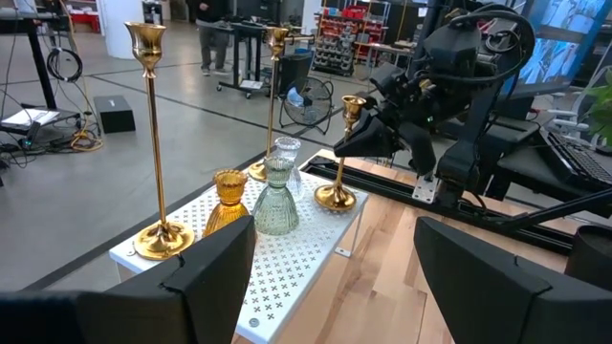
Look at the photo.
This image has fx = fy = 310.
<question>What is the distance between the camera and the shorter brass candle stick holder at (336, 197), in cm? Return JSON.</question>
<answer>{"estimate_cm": 48.1}</answer>
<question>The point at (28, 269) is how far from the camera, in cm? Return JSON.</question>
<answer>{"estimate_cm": 143.4}</answer>
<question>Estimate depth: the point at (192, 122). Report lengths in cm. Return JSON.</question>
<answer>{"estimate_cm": 314.4}</answer>
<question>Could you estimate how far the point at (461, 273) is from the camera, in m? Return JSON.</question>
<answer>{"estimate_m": 0.080}</answer>
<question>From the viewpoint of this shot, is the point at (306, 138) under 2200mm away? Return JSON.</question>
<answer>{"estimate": false}</answer>
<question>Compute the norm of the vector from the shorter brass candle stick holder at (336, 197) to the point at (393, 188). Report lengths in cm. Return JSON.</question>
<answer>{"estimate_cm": 42.7}</answer>
